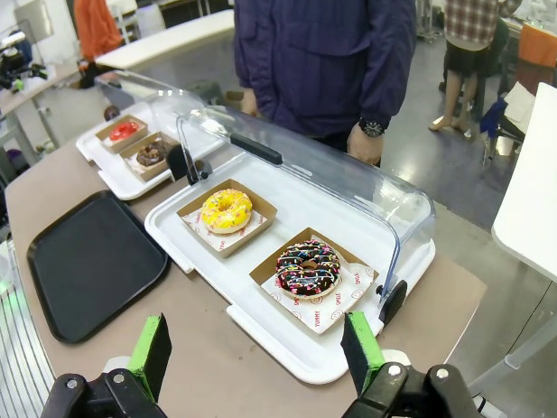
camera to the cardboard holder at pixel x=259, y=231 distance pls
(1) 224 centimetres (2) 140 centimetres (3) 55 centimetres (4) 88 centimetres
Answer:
3
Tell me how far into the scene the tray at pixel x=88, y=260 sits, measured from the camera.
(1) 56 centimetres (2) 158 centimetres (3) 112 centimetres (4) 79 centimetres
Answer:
1
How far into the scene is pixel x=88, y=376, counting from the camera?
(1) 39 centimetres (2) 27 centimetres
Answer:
1
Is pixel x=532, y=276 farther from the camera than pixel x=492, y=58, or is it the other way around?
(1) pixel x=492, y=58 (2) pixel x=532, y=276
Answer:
1
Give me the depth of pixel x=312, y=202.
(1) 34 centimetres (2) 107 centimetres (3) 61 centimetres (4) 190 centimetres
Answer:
3
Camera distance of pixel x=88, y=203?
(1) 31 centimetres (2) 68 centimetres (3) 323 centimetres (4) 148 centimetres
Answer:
2
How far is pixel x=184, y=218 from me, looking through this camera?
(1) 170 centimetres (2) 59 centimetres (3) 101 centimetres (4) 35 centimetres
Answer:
2
